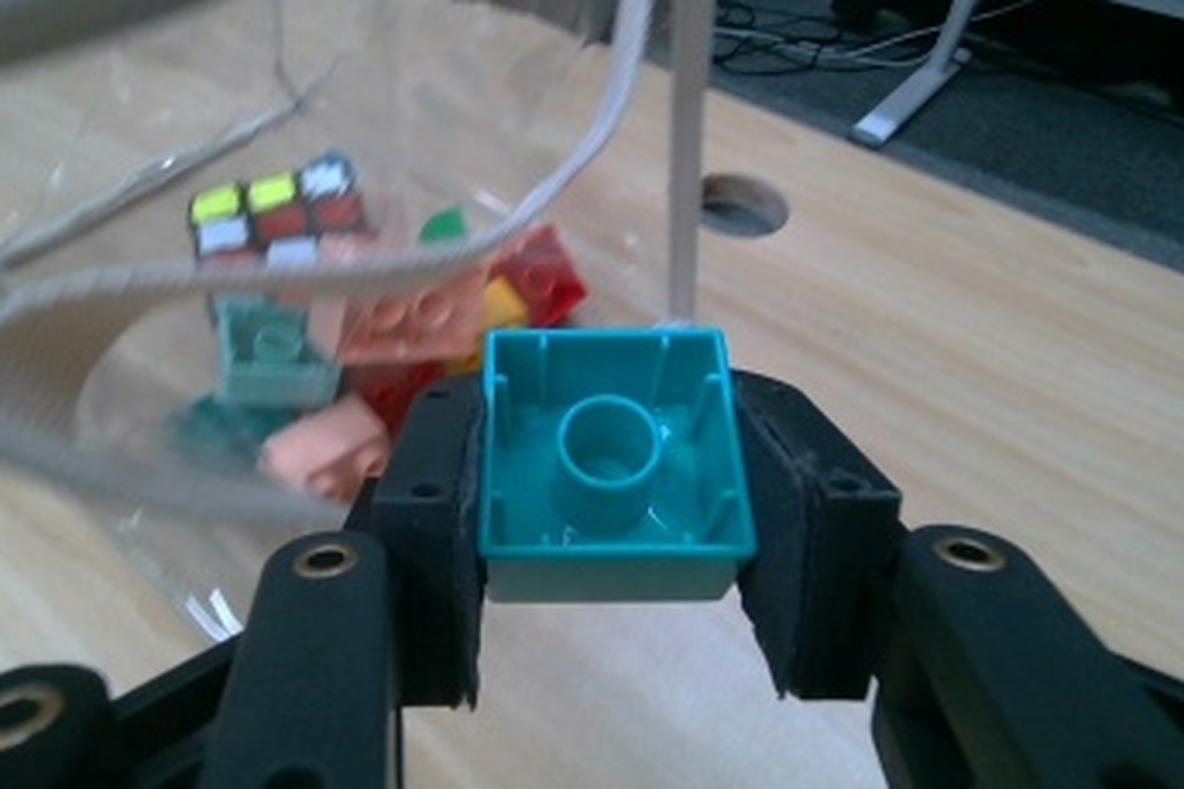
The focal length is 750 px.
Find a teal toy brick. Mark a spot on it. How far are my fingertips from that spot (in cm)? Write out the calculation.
Where the fingertips would meet: pixel (600, 421), depth ≈ 11.2 cm
Teal toy brick: pixel (276, 375), depth ≈ 21.1 cm
Forward = object depth − fingertip depth = 21.1 − 11.2 = 9.9 cm
Right of the fingertips ≈ -8.4 cm
Down from the fingertips ≈ -0.7 cm
Straight-line distance = √(forward² + right² + down²) = √(9.9² + (-8.4)² + (-0.7)²) = 13.0 cm
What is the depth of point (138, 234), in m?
0.324
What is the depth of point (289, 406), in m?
0.221
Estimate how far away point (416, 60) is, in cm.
42.7
